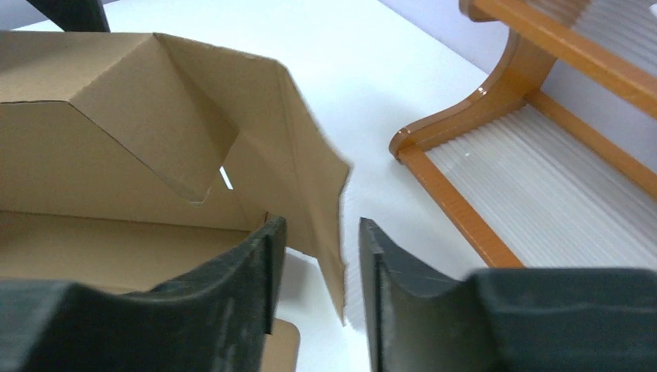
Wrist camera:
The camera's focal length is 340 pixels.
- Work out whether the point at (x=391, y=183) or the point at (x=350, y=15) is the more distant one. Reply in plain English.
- I'd go with the point at (x=350, y=15).
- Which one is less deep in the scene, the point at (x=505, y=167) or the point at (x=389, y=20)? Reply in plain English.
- The point at (x=505, y=167), I think.
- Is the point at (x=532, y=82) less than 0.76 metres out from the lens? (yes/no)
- yes
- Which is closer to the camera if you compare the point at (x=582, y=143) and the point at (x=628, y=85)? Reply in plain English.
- The point at (x=628, y=85) is closer.
